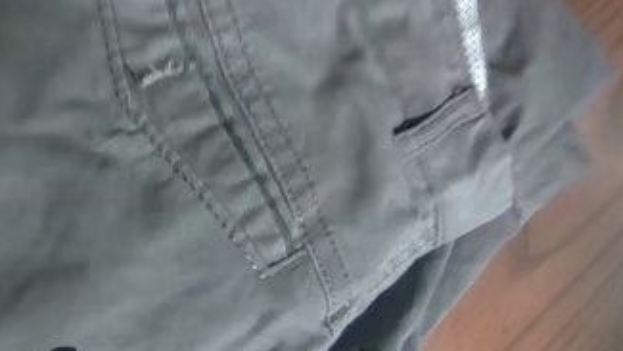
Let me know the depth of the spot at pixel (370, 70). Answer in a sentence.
Looking through the camera, the spot at pixel (370, 70) is about 24.8 cm away.
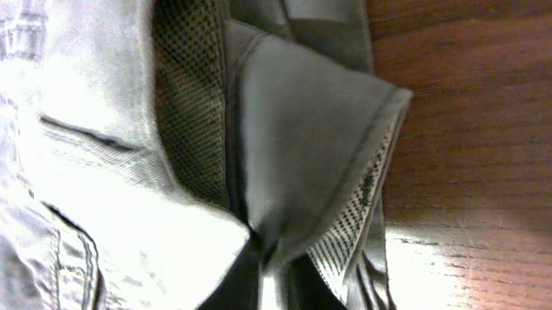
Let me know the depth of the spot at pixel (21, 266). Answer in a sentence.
Looking through the camera, the spot at pixel (21, 266) is about 16.5 cm away.
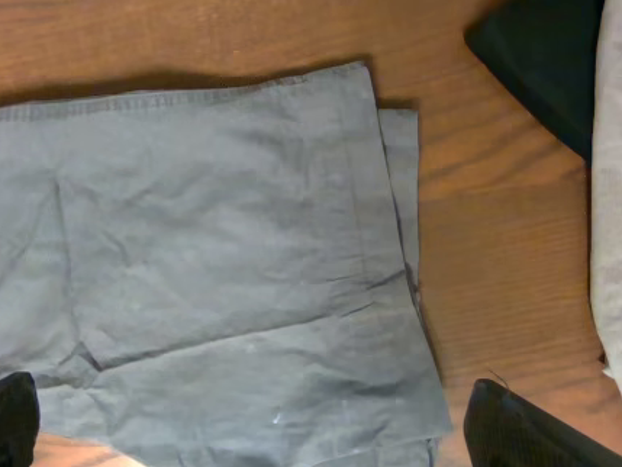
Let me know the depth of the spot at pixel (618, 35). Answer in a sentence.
Looking through the camera, the spot at pixel (618, 35) is about 33.3 cm away.
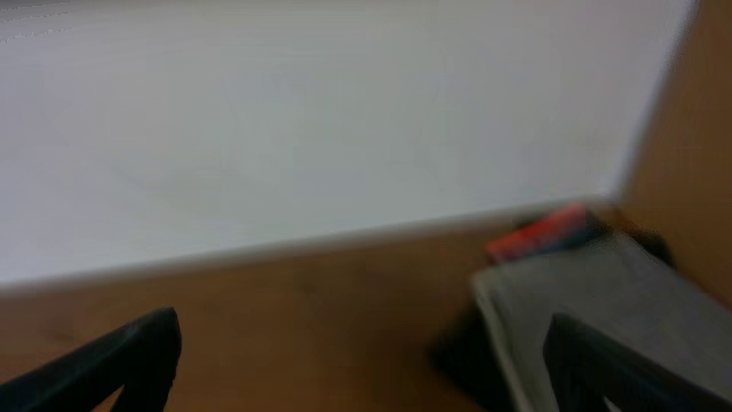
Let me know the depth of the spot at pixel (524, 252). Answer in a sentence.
Looking through the camera, the spot at pixel (524, 252) is about 52.2 cm away.
